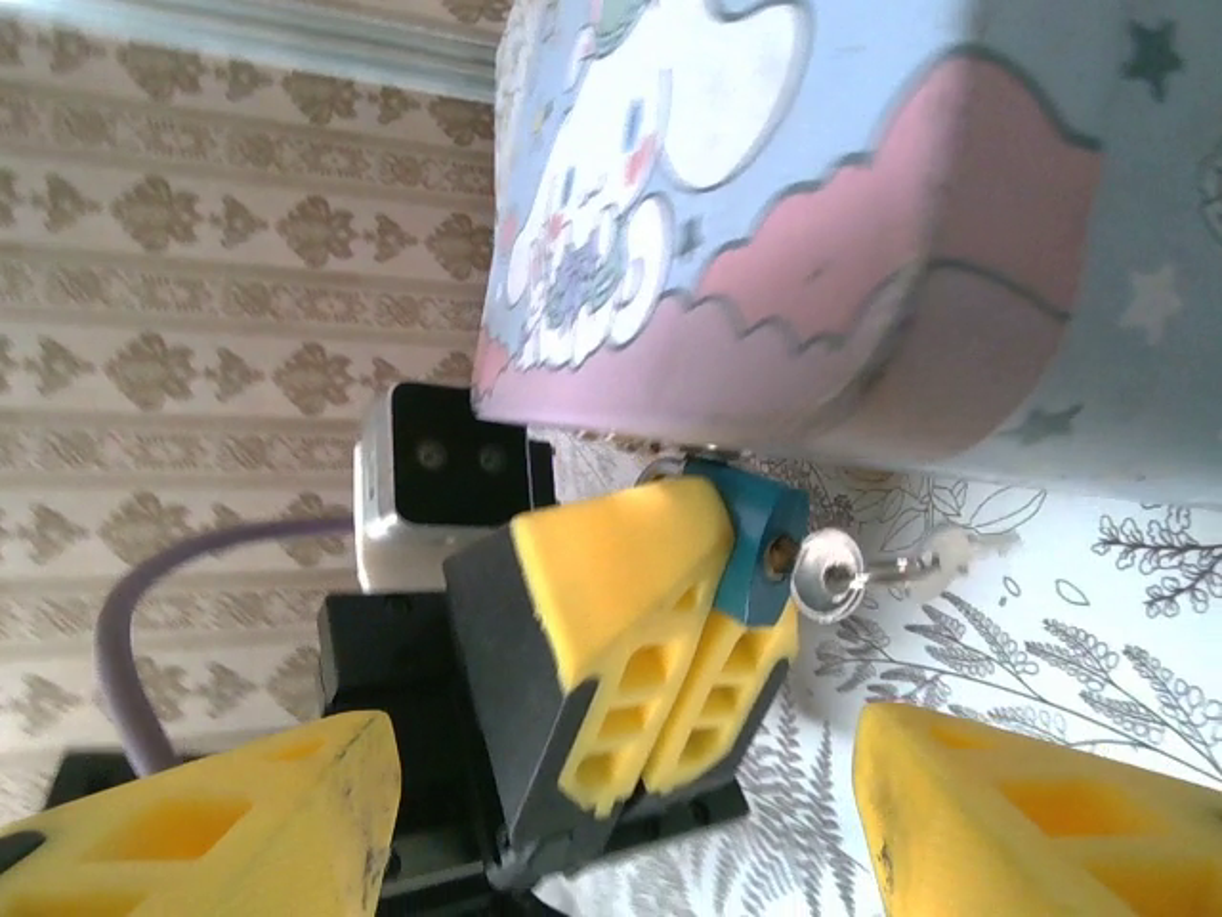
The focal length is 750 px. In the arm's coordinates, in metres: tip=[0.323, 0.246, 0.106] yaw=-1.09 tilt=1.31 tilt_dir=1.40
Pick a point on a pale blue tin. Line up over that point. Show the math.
Pale blue tin: pixel (993, 230)
Spot straight below the gripper: (1149, 697)
Error right in the image ~ 0.054 m (measured parallel to the ground, though from here the point appears left of the landing spot)
Error up in the image ~ 0.044 m
Image right, in the arm's axes = (cos(yaw), sin(yaw)) = (cos(-1.09), sin(-1.09)) = (0.462, -0.887)
Image up, in the arm's axes = (-sin(yaw), cos(yaw)) = (0.887, 0.462)
Move = error right * image right + error up * image up = 0.054 * (0.462, -0.887) + 0.044 * (0.887, 0.462) = (0.064, -0.028) m
Goal = tip + move = (0.323, 0.246) + (0.064, -0.028) = (0.387, 0.218) m
Distance to move = sqrt(0.064**2 + (-0.028)**2) = 0.070 m
Lined up to begin with (within 0.02 m)? 0.070 >= 0.02, so no
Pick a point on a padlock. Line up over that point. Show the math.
Padlock: pixel (753, 541)
Spot straight below the gripper: (1149, 697)
Error right in the image ~ -0.016 m
Error up in the image ~ 0.028 m
Image right, in the arm's axes = (cos(yaw), sin(yaw)) = (cos(-1.09), sin(-1.09)) = (0.462, -0.887)
Image up, in the arm's axes = (-sin(yaw), cos(yaw)) = (0.887, 0.462)
Move = error right * image right + error up * image up = -0.016 * (0.462, -0.887) + 0.028 * (0.887, 0.462) = (0.017, 0.027) m
Goal = tip + move = (0.323, 0.246) + (0.017, 0.027) = (0.340, 0.273) m
Distance to move = sqrt(0.017**2 + 0.027**2) = 0.032 m
Lined up to begin with (within 0.02 m)? 0.032 >= 0.02, so no
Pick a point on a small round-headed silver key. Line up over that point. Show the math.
Small round-headed silver key: pixel (829, 570)
Spot straight below the gripper: (1149, 697)
Error right in the image ~ -0.009 m
Error up in the image ~ 0.022 m
Image right, in the arm's axes = (cos(yaw), sin(yaw)) = (cos(-1.09), sin(-1.09)) = (0.462, -0.887)
Image up, in the arm's axes = (-sin(yaw), cos(yaw)) = (0.887, 0.462)
Move = error right * image right + error up * image up = -0.009 * (0.462, -0.887) + 0.022 * (0.887, 0.462) = (0.015, 0.018) m
Goal = tip + move = (0.323, 0.246) + (0.015, 0.018) = (0.338, 0.264) m
Distance to move = sqrt(0.015**2 + 0.018**2) = 0.023 m
Lined up to begin with (within 0.02 m)? 0.023 >= 0.02, so no
